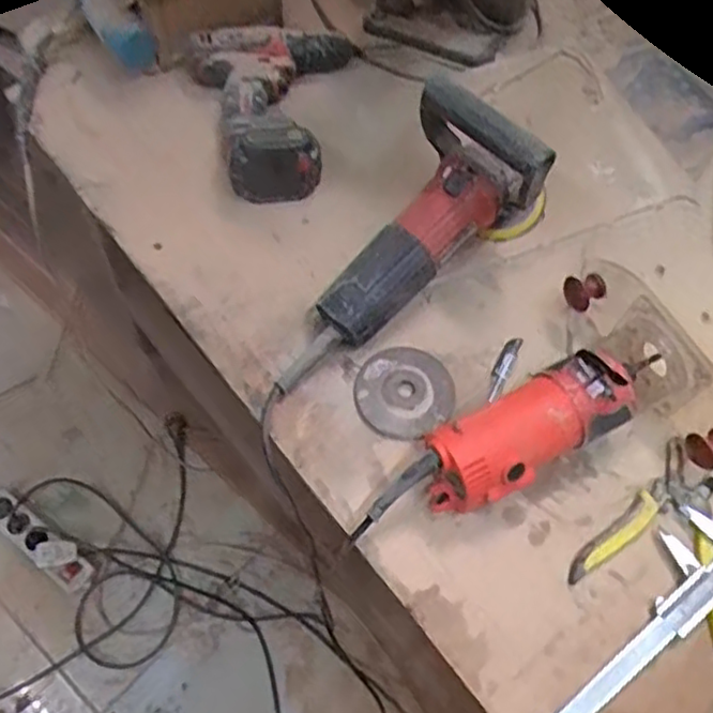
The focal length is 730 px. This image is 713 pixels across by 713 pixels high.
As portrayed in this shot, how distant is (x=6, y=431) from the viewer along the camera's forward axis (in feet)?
4.210

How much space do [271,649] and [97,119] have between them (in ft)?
2.821

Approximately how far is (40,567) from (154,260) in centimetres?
73.9

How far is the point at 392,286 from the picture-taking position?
626 millimetres

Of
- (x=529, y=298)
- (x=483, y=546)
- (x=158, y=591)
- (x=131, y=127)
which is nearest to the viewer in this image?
(x=483, y=546)

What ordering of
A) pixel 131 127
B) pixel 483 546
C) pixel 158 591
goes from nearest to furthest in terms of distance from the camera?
pixel 483 546
pixel 131 127
pixel 158 591

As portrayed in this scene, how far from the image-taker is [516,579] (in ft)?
1.904

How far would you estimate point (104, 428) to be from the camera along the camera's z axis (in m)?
1.282

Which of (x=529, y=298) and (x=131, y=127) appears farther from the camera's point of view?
(x=131, y=127)

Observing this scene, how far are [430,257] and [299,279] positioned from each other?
13.4 centimetres

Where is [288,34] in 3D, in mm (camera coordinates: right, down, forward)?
(-72, -340, 768)

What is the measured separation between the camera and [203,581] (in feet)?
4.049

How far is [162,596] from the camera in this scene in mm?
1216

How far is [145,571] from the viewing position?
1.227 m

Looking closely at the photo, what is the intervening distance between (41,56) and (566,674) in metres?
0.750

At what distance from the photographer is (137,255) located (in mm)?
684

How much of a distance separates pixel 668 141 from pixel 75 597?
1.105m

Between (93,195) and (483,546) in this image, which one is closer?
(483,546)

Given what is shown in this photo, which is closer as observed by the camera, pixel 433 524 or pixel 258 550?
pixel 433 524

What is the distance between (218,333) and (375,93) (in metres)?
0.332

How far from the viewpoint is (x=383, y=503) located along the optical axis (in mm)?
555

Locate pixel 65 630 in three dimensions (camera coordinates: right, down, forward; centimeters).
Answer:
(-47.8, 45.0, 119.7)

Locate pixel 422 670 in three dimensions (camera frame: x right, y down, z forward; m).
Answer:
(0.090, 0.431, 0.997)
